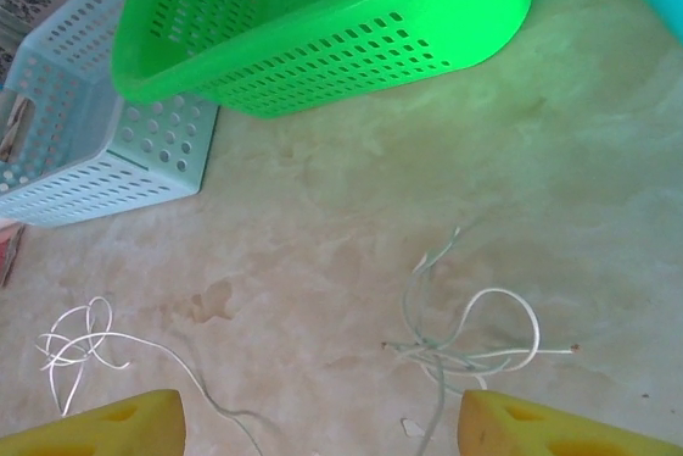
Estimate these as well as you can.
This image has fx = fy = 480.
Which side of the image is free of the light blue basket @ (x=98, y=154), right or left?
Answer:
Right
If I poke the light blue basket @ (x=98, y=154) on its right side, will it slide toward the centre of the photo?
Answer:
No
